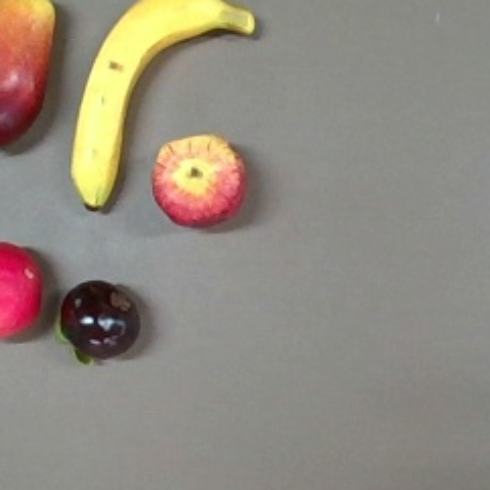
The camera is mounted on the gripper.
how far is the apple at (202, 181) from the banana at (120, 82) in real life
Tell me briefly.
Measured in 3D, the distance from the banana at (120, 82) to the apple at (202, 181) is 10.4 centimetres.
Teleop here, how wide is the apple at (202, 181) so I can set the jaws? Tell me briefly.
To fit around the apple at (202, 181), the fingers should spread 6.6 centimetres.
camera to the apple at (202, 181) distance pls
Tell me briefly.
From where the picture was taken, the apple at (202, 181) is about 56.6 centimetres away.
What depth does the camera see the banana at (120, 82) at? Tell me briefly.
Looking through the camera, the banana at (120, 82) is about 58.7 centimetres away.
